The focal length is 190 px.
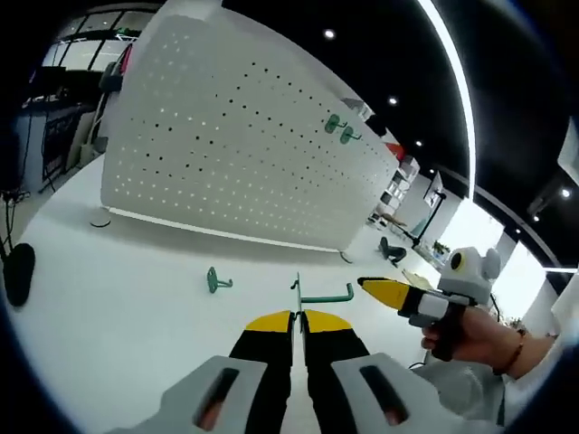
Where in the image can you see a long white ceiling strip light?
(460, 81)

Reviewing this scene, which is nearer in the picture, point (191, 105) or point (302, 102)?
point (191, 105)

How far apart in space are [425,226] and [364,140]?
1.958m

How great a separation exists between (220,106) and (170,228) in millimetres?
244

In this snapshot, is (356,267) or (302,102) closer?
(302,102)

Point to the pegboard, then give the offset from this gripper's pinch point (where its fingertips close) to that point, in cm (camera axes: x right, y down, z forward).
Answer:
(226, 136), offset (-11.2, -19.6, 16.6)

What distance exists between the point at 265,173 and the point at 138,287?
0.300 m

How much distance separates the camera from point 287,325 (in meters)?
0.088

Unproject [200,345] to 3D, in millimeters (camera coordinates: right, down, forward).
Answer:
(-109, 145, 169)

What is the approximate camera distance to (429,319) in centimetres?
14.6

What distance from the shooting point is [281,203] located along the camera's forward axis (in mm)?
425

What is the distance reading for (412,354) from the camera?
300 millimetres

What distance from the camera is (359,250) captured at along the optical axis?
0.795 metres

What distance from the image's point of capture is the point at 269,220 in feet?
1.423

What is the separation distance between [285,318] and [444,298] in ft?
0.542

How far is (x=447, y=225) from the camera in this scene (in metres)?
4.035

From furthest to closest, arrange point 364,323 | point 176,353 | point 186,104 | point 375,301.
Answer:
point 375,301 → point 364,323 → point 186,104 → point 176,353

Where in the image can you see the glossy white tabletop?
[109,298]

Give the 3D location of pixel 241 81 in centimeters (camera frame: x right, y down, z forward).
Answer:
(-8.7, -23.0, 24.4)

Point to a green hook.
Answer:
(326,299)

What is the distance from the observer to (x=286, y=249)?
0.489 meters
